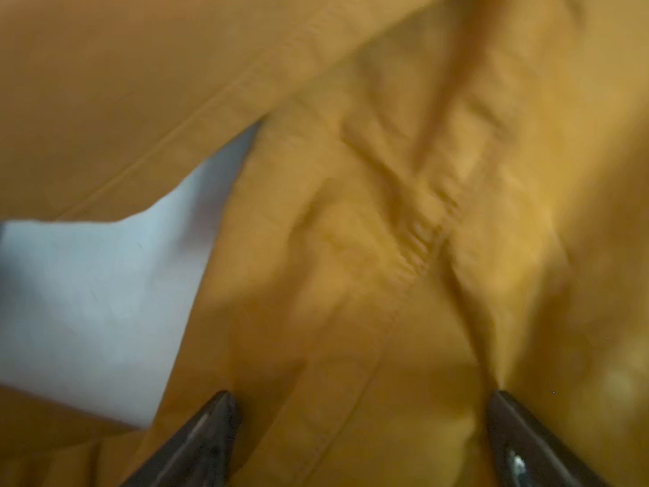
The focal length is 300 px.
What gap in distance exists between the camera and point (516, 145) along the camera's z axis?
0.278 feet

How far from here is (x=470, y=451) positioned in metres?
0.086

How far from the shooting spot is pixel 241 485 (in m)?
0.094

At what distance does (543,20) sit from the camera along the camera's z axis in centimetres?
8.3

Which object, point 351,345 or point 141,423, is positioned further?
point 141,423

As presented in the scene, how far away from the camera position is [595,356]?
7.9 cm

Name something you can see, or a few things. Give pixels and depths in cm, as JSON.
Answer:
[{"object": "trousers", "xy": [414, 236], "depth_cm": 9.2}]

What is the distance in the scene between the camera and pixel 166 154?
0.329ft

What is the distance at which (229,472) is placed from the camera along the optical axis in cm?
9.7

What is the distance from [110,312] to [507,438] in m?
0.147

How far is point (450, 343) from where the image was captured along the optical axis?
0.090m

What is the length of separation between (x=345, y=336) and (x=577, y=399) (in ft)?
0.230

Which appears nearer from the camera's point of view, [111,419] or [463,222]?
[463,222]

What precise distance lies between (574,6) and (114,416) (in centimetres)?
20.8

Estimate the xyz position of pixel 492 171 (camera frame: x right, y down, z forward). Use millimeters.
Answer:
(52, -21, 86)

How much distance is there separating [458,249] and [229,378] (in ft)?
0.272

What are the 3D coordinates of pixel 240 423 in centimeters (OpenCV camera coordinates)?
(-2.6, 5.3, 9.8)
